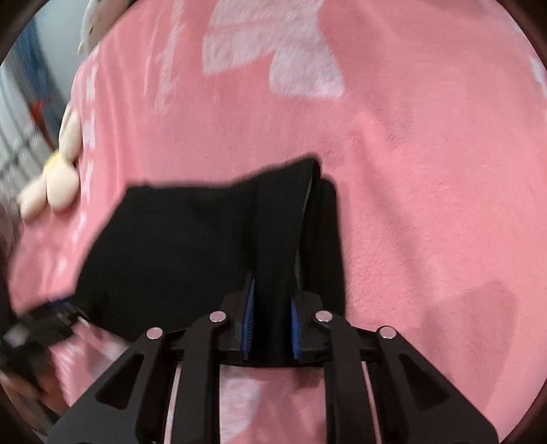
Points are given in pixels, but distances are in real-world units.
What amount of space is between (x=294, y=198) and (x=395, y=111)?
17.7 centimetres

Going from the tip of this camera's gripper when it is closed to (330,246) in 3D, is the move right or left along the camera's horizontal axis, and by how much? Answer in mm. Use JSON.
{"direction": "right", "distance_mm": 43}

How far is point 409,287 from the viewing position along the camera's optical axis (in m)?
0.11

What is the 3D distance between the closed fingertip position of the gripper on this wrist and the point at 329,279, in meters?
0.04

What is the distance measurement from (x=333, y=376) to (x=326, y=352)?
1.4 cm

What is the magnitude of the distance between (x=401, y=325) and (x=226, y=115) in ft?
1.00

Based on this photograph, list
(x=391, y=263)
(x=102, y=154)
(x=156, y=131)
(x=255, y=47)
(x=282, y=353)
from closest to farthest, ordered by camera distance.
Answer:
(x=282, y=353) < (x=391, y=263) < (x=255, y=47) < (x=156, y=131) < (x=102, y=154)

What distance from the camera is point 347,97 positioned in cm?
21.8

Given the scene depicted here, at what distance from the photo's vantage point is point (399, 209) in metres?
0.15

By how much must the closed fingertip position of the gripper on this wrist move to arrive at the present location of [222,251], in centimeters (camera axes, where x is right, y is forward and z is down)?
(-4.2, 4.3, -1.2)

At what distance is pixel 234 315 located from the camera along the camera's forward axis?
0.262 ft

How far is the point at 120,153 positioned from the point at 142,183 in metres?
0.14

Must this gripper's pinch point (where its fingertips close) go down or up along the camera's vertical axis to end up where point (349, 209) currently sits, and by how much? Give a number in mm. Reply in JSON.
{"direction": "up", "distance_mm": 48}

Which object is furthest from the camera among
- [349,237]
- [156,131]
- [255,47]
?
[156,131]

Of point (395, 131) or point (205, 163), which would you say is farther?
point (205, 163)

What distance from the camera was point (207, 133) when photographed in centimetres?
27.3

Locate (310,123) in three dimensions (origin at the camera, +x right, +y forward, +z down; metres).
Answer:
(0.048, 0.242, -0.126)

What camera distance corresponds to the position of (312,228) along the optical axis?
0.16 metres

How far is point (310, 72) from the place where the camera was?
8.89 inches

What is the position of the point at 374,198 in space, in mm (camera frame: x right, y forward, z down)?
(90, 169, -21)

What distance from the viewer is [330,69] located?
0.703 feet

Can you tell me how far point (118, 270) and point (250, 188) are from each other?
0.17m

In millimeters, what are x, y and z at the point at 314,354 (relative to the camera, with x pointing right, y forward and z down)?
(15, 64, 47)

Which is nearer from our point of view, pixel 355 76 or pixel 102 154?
pixel 355 76

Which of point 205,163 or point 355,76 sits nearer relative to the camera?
point 355,76

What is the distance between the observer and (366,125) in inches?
8.34
